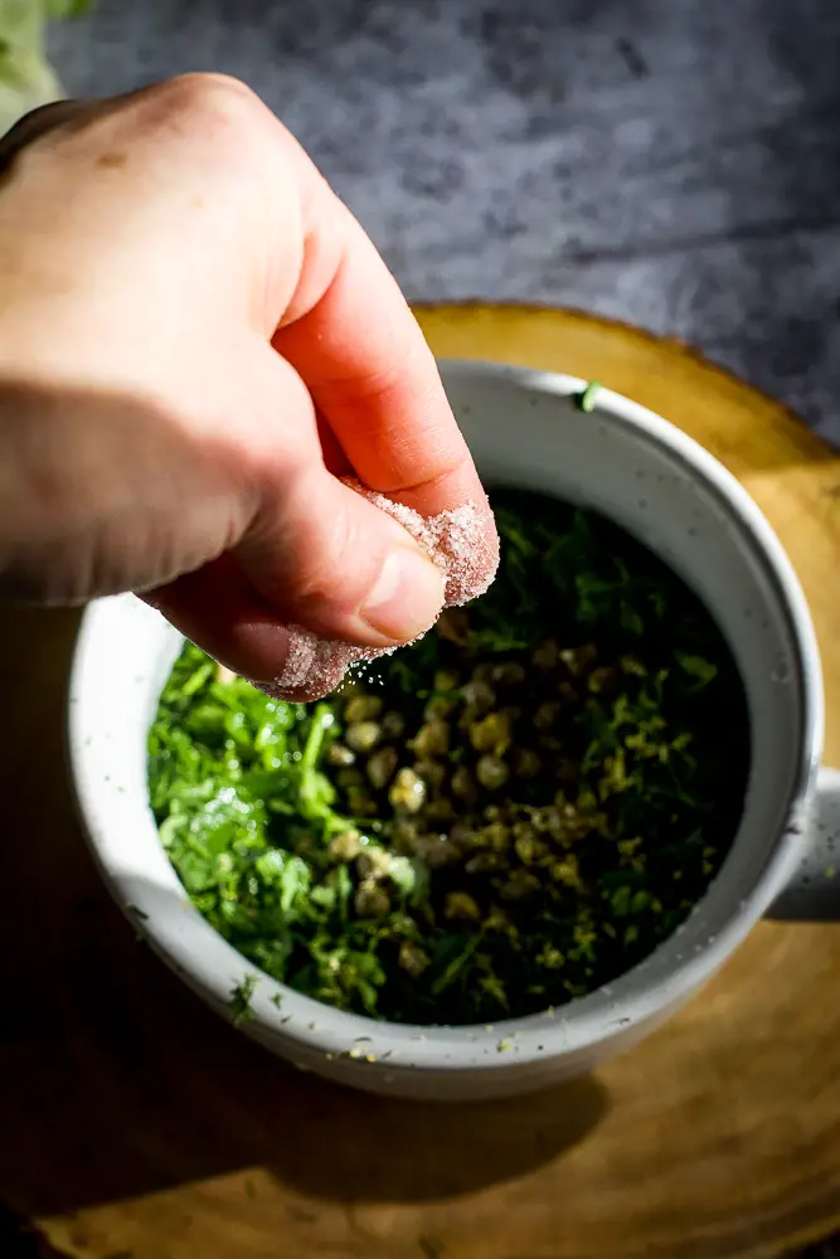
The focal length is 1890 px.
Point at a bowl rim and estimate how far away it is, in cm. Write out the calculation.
Position in the image: (540, 1026)
Endpoints: (257, 1039), (792, 573)
Size in pixels = √((792 − 257)² + (1039 − 573)²) = 709 px
True size ≈ 12.2 cm
Distance = focal length × true size ÷ size in pixels = 1890 × 12.2 ÷ 709 = 32.5 cm
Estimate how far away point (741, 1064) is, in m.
0.381
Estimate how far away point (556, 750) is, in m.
0.388
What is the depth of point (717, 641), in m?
0.381
